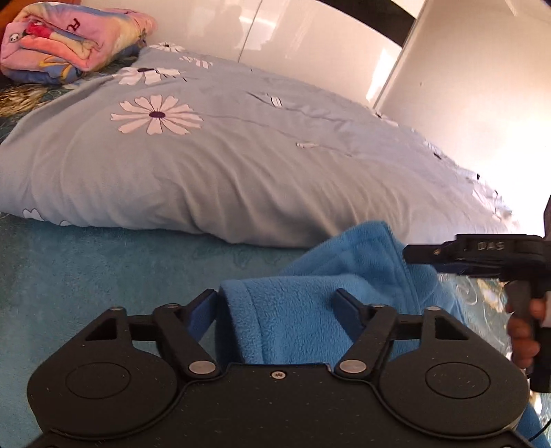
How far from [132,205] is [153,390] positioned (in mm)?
183

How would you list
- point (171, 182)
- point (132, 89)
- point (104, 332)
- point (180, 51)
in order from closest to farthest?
1. point (104, 332)
2. point (171, 182)
3. point (132, 89)
4. point (180, 51)

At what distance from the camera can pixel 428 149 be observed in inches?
40.20

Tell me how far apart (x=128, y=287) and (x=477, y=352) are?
0.220 m

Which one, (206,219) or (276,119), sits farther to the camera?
(276,119)

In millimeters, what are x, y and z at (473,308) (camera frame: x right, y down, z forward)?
(310, 125, 313)

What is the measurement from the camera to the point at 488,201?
27.74 inches

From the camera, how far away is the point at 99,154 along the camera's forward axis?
184 millimetres

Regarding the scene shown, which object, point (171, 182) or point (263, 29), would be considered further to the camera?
point (263, 29)

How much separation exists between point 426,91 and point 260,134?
9.864ft

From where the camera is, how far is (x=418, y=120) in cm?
246.6

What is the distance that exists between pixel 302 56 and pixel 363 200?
4.706 feet

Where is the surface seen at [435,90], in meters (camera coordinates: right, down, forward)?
(1.748, -1.577, 2.186)

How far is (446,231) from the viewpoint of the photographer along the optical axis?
38.4 cm

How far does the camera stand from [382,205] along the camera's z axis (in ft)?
1.062

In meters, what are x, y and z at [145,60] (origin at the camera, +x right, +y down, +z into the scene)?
(-0.423, -0.533, 0.596)

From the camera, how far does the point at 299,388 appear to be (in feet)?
0.177

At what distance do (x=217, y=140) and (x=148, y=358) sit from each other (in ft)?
0.797

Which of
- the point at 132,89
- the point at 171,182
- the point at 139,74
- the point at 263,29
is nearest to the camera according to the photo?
the point at 171,182

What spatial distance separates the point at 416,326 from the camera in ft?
0.277

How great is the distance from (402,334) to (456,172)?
95.9 cm

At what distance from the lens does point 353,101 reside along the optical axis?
115.1 centimetres

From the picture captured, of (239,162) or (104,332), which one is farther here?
(239,162)
